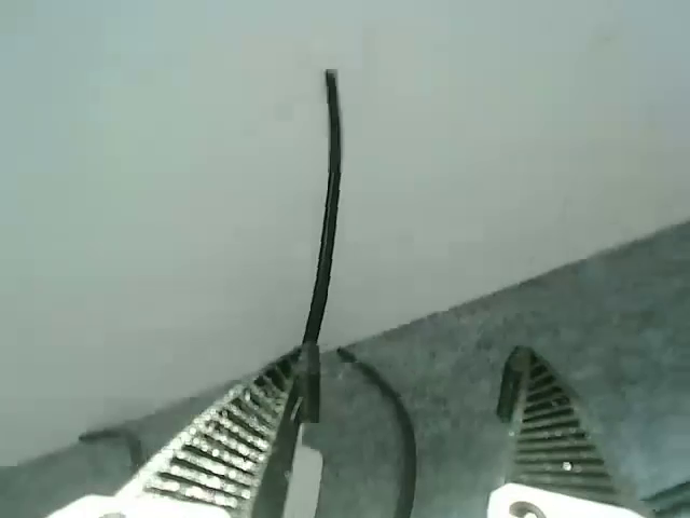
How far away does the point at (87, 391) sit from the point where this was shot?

Approximately 248 mm.

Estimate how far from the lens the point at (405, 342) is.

219 mm.

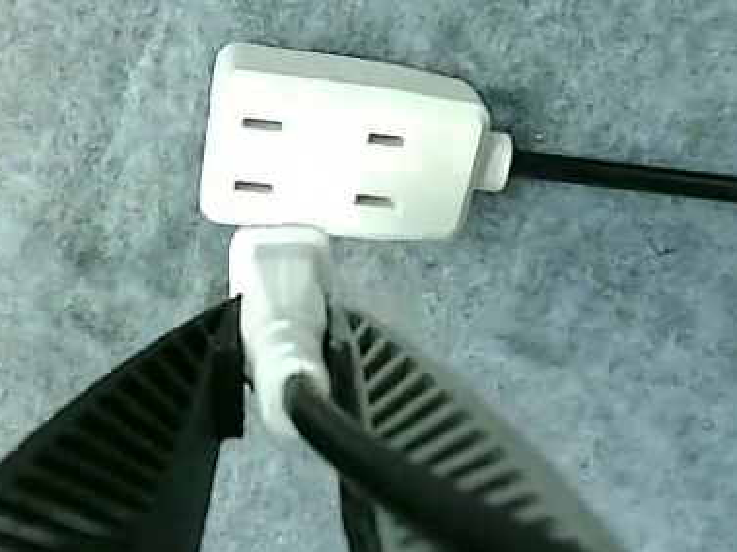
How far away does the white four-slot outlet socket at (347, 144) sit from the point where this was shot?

Approximately 152 mm.

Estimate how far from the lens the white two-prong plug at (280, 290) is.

131 mm.

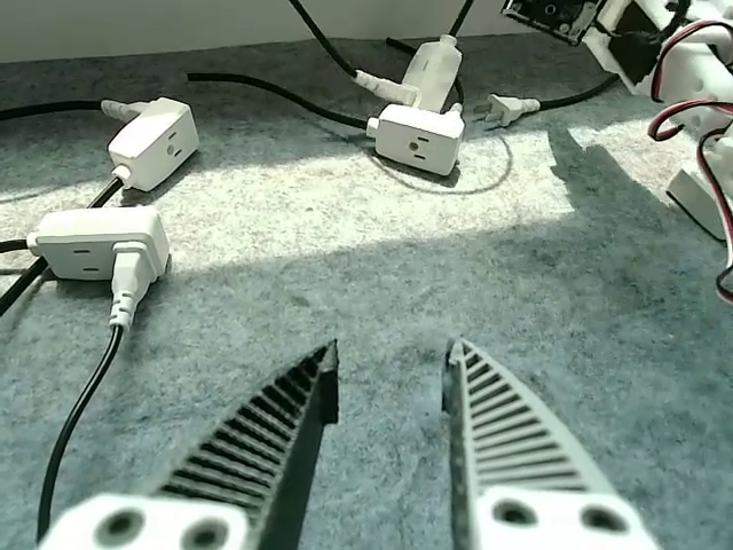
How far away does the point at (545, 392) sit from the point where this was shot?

Approximately 226 mm.

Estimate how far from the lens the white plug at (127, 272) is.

217 mm.

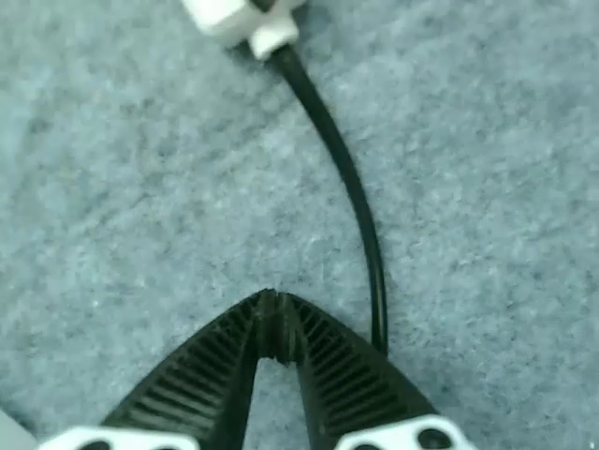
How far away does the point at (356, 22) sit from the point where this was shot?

Approximately 111 mm.

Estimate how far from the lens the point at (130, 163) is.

123 mm.

